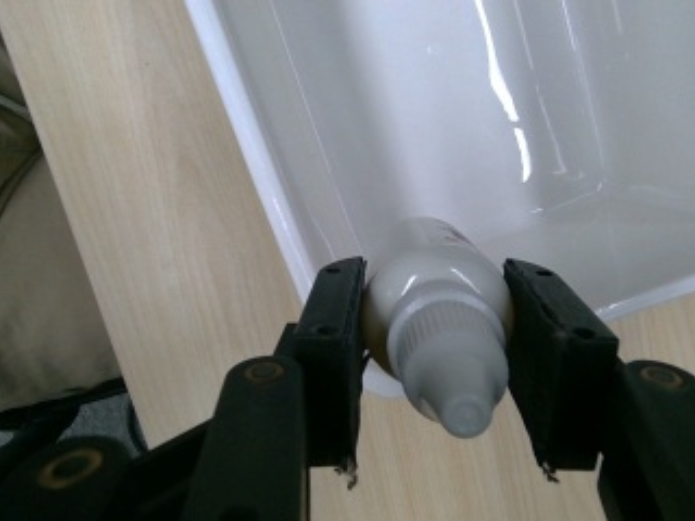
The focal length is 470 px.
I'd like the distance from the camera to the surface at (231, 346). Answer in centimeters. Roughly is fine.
29 centimeters

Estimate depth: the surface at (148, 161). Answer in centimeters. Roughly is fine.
26 centimeters

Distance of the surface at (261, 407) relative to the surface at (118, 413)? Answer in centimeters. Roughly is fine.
107 centimeters

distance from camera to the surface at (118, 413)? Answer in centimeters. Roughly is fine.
99 centimeters

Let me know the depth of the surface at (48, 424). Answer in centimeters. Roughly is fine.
54 centimeters

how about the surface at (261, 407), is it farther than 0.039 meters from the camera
yes

